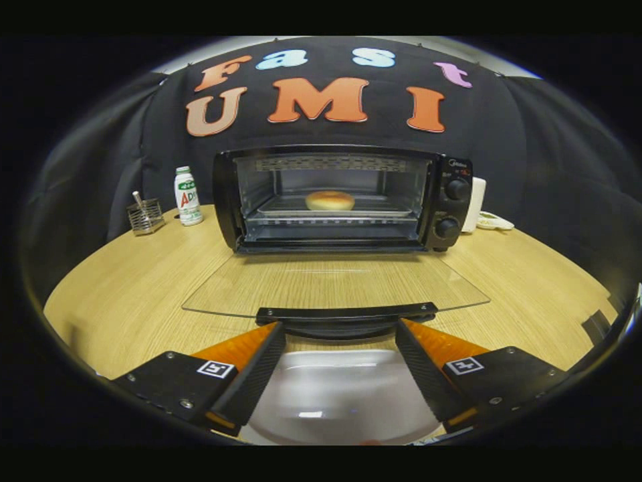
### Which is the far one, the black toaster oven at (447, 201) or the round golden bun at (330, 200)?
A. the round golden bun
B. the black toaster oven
A. the round golden bun

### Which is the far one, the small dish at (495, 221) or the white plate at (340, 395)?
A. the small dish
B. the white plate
A. the small dish

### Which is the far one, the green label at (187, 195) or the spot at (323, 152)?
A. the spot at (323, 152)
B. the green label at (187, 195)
B. the green label at (187, 195)

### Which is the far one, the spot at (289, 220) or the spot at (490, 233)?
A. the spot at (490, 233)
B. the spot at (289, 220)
A. the spot at (490, 233)

